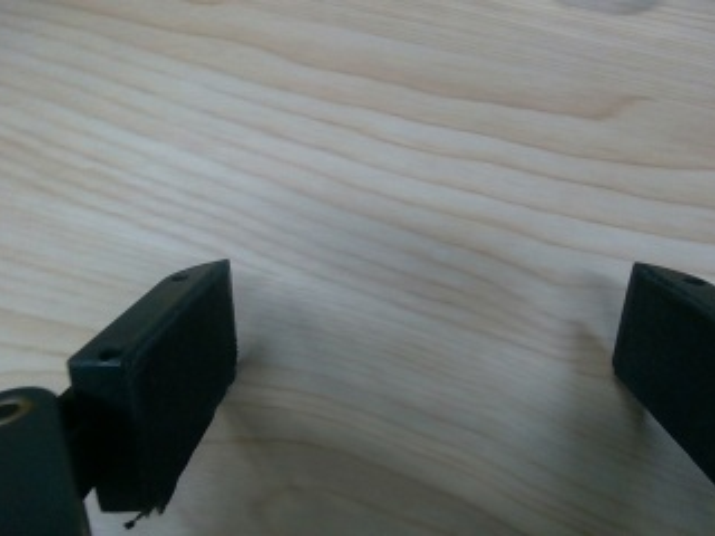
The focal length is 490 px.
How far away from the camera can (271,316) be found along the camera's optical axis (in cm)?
10.8

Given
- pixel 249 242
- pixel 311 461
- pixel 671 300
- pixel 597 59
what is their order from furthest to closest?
pixel 597 59
pixel 249 242
pixel 311 461
pixel 671 300

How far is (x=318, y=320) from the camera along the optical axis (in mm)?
107

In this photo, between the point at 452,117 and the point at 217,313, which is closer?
the point at 217,313

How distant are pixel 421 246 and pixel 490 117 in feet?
0.15

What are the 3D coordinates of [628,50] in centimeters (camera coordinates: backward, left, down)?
(-14.2, -8.2, -6.6)

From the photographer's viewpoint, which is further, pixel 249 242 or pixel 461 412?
pixel 249 242

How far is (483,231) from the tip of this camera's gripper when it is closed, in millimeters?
23

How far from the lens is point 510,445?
93 mm

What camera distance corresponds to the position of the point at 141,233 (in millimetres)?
120

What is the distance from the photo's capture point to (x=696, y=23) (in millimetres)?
146

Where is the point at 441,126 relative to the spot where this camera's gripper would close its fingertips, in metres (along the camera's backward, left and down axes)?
(-0.020, -0.010, -0.045)

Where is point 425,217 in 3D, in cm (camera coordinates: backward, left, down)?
(-11.8, -1.7, -1.2)

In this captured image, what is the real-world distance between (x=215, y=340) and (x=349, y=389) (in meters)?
0.03

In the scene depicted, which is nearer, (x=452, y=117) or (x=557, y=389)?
(x=557, y=389)

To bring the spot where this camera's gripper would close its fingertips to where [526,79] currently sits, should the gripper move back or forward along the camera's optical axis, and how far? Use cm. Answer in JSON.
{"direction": "forward", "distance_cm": 2.7}

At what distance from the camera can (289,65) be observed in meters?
0.14

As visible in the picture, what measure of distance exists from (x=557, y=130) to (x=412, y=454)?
0.303ft

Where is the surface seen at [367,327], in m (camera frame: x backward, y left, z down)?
(-0.106, -0.002, 0.013)

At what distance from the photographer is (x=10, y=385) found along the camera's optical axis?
10.4 centimetres

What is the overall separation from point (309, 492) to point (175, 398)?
0.118 feet

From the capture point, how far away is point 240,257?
116mm

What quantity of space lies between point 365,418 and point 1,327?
84 mm

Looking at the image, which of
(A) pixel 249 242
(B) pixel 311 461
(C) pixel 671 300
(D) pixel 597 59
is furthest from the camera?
(D) pixel 597 59

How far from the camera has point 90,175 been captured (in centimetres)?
12.9

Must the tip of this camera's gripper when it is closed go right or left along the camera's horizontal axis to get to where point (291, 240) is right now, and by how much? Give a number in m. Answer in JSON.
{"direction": "left", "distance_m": 0.029}

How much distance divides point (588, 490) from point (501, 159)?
0.08 m
